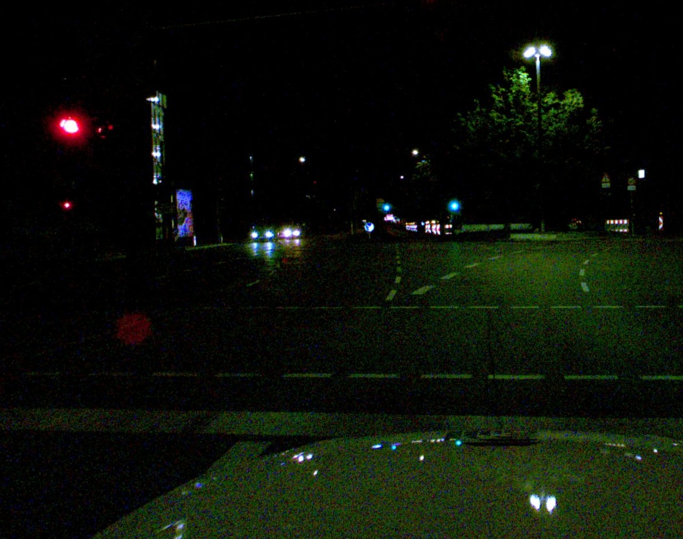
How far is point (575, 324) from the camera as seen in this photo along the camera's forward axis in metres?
7.53

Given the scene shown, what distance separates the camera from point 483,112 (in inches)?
1572

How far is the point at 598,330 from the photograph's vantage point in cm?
695

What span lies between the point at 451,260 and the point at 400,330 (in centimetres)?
1244

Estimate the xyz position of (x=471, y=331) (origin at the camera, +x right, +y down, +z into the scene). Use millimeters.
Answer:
(1732, 829, 7472)

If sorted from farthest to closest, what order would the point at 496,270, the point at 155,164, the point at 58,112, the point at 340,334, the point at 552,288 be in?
the point at 155,164 > the point at 58,112 > the point at 496,270 > the point at 552,288 > the point at 340,334

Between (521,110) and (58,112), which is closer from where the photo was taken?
(521,110)

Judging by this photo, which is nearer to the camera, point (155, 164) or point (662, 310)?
point (662, 310)

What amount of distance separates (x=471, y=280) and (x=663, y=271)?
4909mm

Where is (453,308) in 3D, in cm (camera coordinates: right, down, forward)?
(190, 67, 948)

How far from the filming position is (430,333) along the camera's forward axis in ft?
24.7

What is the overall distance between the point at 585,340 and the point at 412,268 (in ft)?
36.0

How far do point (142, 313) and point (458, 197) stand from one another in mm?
47377

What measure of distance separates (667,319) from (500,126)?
3335cm

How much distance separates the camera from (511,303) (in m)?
9.67

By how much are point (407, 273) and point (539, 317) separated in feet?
26.2

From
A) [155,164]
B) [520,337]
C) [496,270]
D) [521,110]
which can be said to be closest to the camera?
[520,337]

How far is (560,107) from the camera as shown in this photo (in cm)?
4031

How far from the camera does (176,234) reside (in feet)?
135

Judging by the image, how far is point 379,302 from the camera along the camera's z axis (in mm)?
10662

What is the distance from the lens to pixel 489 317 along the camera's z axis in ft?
27.6

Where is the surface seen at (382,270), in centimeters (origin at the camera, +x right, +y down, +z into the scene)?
(132, 3, 1761)

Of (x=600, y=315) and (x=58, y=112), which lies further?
(x=58, y=112)
